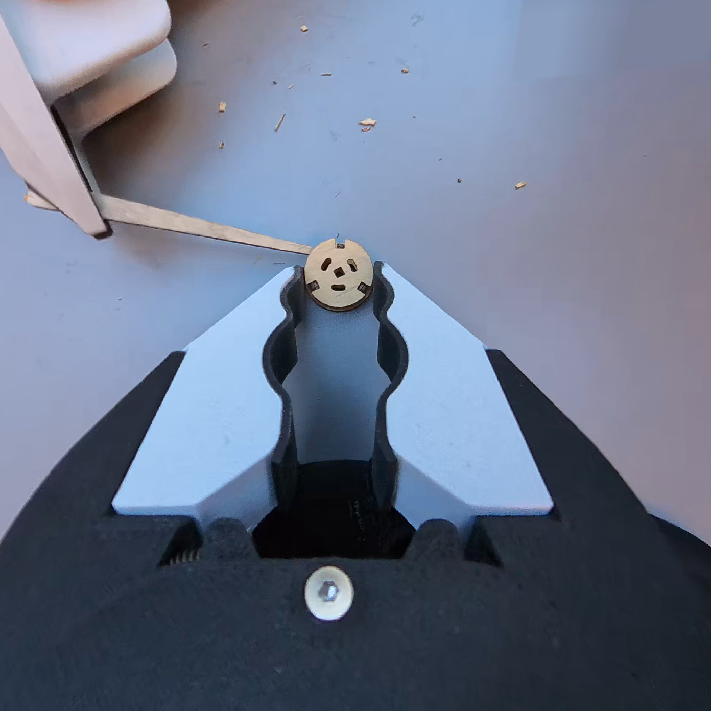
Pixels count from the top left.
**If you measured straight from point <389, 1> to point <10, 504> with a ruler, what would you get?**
24.1 centimetres

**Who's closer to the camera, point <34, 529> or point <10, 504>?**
point <34, 529>

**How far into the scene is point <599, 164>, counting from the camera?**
16.0 centimetres

